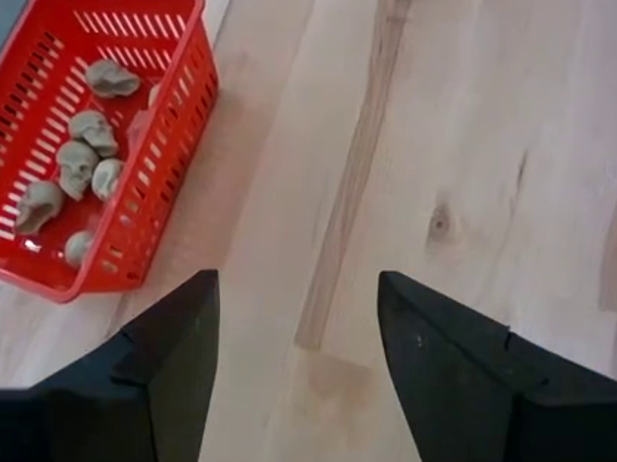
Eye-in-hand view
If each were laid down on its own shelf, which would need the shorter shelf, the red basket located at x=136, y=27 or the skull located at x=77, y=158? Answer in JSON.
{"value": "the skull"}

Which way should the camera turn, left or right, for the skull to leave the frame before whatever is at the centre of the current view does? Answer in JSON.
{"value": "right"}

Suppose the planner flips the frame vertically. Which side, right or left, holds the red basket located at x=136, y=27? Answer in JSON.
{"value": "left"}

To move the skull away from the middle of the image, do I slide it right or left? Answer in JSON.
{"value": "left"}

